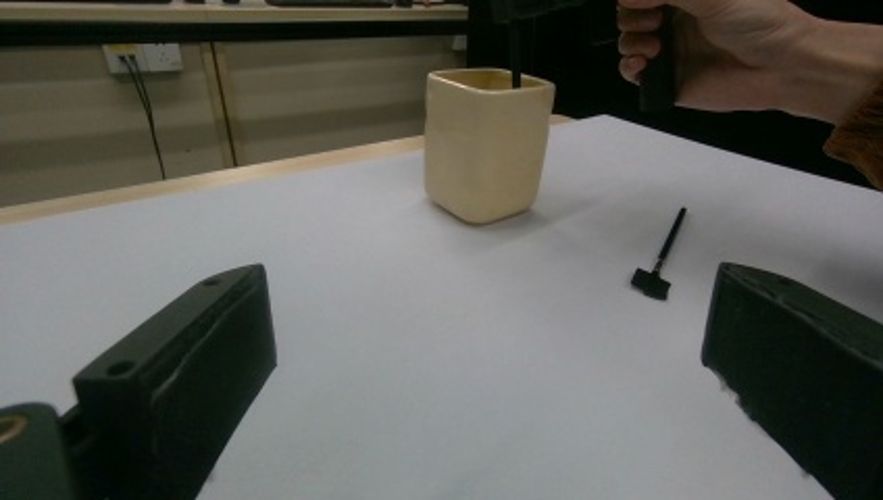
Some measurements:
[INFO] the cup physical width: 9.9 centimeters
[INFO] depth of the cup: 33.7 centimeters
